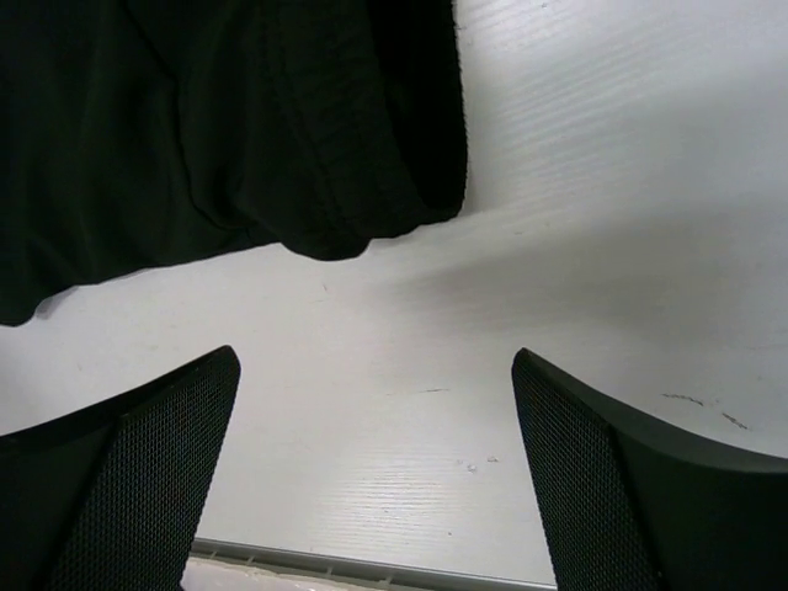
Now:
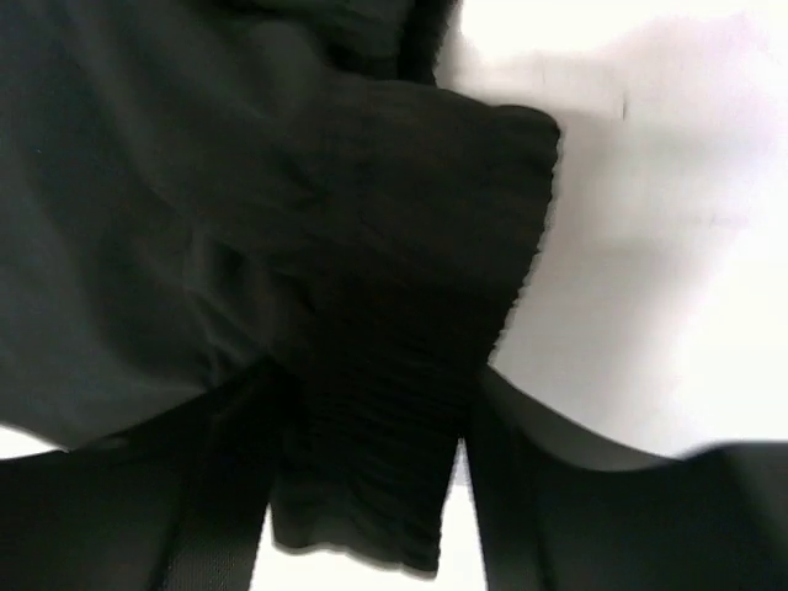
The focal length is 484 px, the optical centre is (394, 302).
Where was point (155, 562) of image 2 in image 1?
on the gripper
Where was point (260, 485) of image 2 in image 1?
on the gripper
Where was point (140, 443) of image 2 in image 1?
on the gripper
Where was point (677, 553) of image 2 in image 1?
on the gripper
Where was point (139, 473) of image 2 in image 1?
on the gripper
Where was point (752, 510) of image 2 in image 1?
on the gripper
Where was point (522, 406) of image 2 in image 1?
on the gripper
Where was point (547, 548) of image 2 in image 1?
on the gripper
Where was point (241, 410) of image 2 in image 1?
on the gripper
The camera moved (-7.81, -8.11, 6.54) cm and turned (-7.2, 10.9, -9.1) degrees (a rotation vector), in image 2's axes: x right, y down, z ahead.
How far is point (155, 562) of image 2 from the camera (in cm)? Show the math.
In image 1: it moves with the camera, so can't triangulate
Estimated depth ≈ 6.9 cm
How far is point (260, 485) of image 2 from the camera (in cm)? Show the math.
In image 1: it moves with the camera, so can't triangulate
Estimated depth ≈ 11.7 cm
